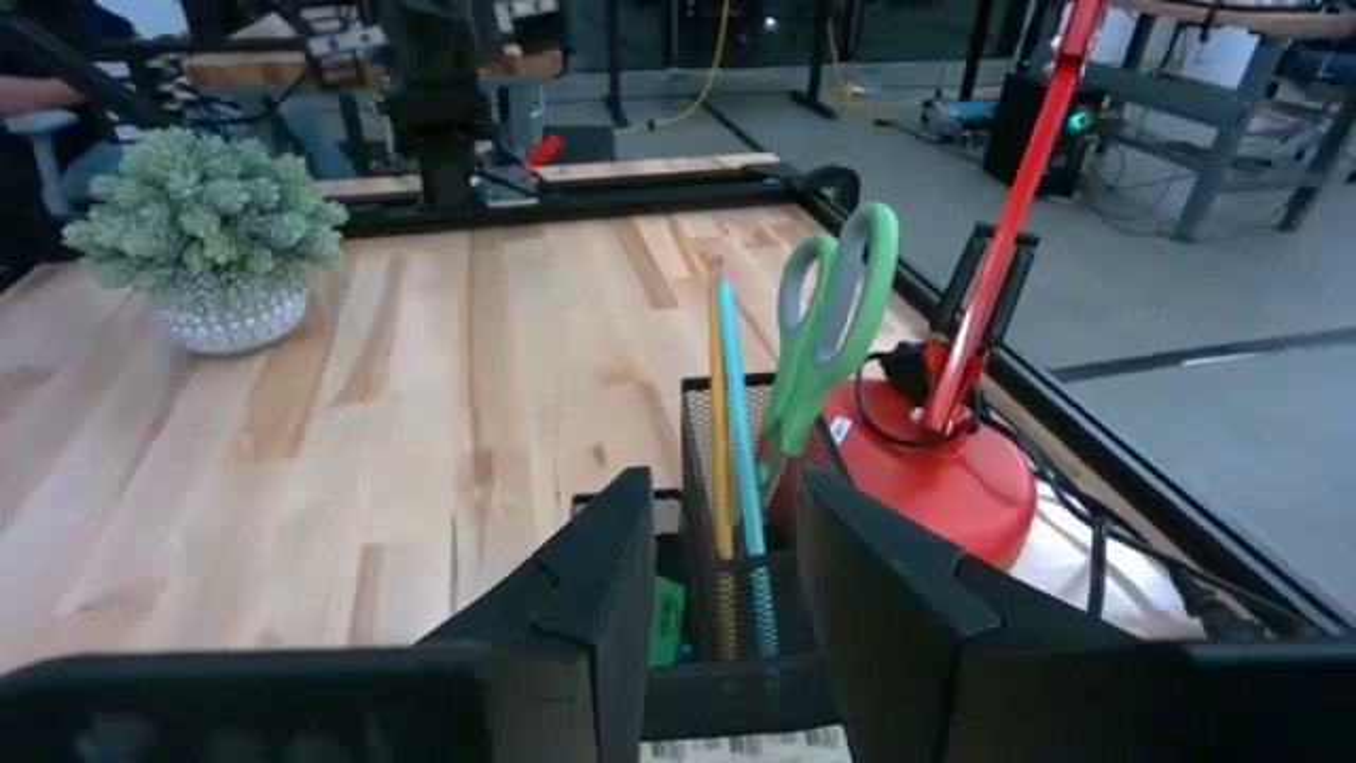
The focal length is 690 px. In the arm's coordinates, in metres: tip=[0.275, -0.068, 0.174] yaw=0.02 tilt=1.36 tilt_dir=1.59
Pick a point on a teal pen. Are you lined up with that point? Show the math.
Teal pen: pixel (740, 433)
Spot straight below the gripper: below the picture
Error right in the picture ≈ 0.018 m
Error up in the picture ≈ 0.140 m
Picture right, in the arm's axes = (cos(yaw), sin(yaw)) = (cos(0.02), sin(0.02)) = (1.000, 0.020)
Picture up, in the arm's axes = (-sin(yaw), cos(yaw)) = (-0.020, 1.000)
Move = error right × picture right + error up × picture up = 0.018 × (1.000, 0.020) + 0.140 × (-0.020, 1.000) = (0.015, 0.140) m
Target = tip + move = (0.275, -0.068) + (0.015, 0.140) = (0.290, 0.072) m
Distance to move = √(0.015² + 0.140²) = 0.141 m
Lined up (within 0.02 m)? 0.141 ≥ 0.02, so no
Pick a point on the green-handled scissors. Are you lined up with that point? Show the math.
Green-handled scissors: pixel (835, 297)
Spot straight below the gripper: below the picture
Error right in the picture ≈ 0.053 m
Error up in the picture ≈ 0.163 m
Picture right, in the arm's axes = (cos(yaw), sin(yaw)) = (cos(0.02), sin(0.02)) = (1.000, 0.020)
Picture up, in the arm's axes = (-sin(yaw), cos(yaw)) = (-0.020, 1.000)
Move = error right × picture right + error up × picture up = 0.053 × (1.000, 0.020) + 0.163 × (-0.020, 1.000) = (0.050, 0.164) m
Target = tip + move = (0.275, -0.068) + (0.050, 0.164) = (0.325, 0.096) m
Distance to move = √(0.050² + 0.164²) = 0.171 m
Lined up (within 0.02 m)? 0.171 ≥ 0.02, so no
